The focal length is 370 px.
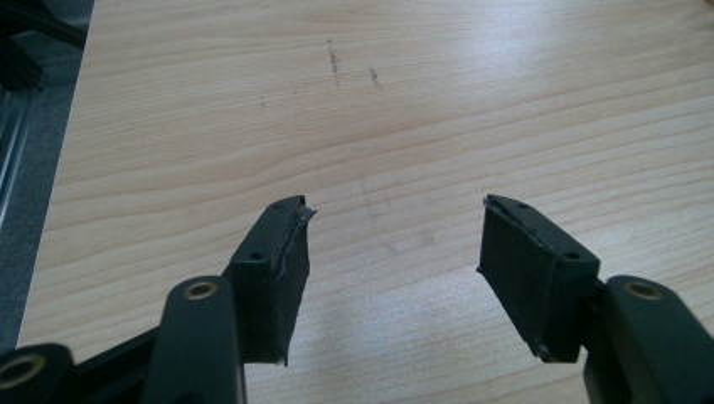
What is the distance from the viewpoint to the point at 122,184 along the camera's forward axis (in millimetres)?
178

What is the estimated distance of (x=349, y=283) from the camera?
5.82 inches

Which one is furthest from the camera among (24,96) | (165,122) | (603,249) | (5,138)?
(24,96)

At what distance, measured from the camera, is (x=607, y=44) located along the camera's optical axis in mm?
212

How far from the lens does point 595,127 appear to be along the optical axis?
0.598ft

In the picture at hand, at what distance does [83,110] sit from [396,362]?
21.4cm

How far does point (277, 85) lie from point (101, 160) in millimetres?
99

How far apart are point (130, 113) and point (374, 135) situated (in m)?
0.136

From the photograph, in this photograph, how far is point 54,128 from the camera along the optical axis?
1.078 m

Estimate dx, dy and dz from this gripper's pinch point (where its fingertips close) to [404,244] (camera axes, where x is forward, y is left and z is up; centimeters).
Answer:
(4.4, -1.0, -1.6)

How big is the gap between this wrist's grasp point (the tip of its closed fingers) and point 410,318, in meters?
0.052

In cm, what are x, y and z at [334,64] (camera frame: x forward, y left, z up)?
(21.3, 1.4, 8.0)

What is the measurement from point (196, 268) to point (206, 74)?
121 millimetres

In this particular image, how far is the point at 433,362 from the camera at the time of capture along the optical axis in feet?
0.433

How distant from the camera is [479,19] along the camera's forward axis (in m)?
0.228

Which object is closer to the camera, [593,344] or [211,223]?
[593,344]

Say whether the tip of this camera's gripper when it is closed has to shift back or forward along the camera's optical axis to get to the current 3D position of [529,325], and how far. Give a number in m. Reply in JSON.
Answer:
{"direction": "back", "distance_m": 0.030}

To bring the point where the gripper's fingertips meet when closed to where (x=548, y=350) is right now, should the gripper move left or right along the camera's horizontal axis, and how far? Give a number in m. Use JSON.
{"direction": "right", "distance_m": 0.031}

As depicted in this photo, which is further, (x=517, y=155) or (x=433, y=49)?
(x=433, y=49)

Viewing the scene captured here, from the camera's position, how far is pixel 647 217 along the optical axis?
0.156 m

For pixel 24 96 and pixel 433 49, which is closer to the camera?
pixel 433 49

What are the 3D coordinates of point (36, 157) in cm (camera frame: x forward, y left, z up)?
(102.8, 91.1, 12.7)

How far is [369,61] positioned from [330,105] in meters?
0.040

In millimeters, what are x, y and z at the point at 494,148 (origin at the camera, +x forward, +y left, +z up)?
(178, -67, 26)

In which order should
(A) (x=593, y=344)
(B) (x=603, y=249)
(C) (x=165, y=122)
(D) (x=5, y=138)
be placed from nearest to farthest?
(A) (x=593, y=344)
(B) (x=603, y=249)
(C) (x=165, y=122)
(D) (x=5, y=138)

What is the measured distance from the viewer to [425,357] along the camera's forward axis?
13.3cm

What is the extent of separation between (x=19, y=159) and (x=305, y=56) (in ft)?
4.031
